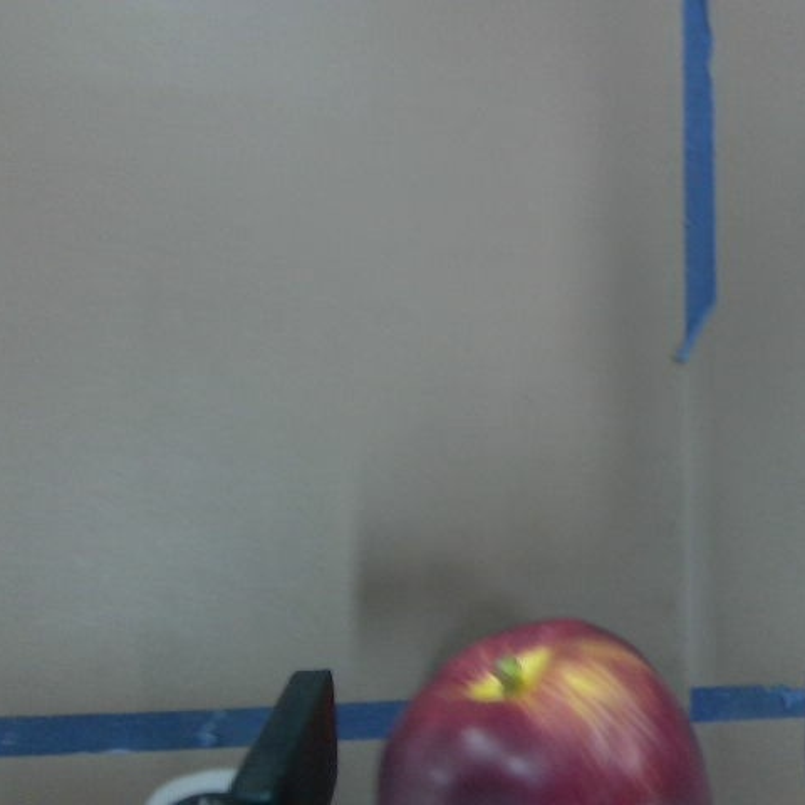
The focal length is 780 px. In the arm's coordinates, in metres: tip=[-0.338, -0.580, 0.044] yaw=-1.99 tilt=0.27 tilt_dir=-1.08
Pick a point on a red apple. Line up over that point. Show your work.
Red apple: at (547, 713)
Spot straight below the gripper: (553, 670)
Offset right in the picture ≈ -0.002 m
Offset up in the picture ≈ -0.008 m
Picture right, in the arm's axes = (cos(yaw), sin(yaw)) = (cos(-1.99), sin(-1.99)) = (-0.407, -0.913)
Picture up, in the arm's axes = (-sin(yaw), cos(yaw)) = (0.913, -0.407)
Move = offset right × picture right + offset up × picture up = -0.002 × (-0.407, -0.913) + (-0.008) × (0.913, -0.407) = (-0.006, 0.005) m
New position = tip + move = (-0.338, -0.580) + (-0.006, 0.005) = (-0.344, -0.575) m
Length of the move = √((-0.006)² + 0.005²) = 0.008 m
Lined up before moving (within 0.02 m)? 0.008 < 0.02, so yes
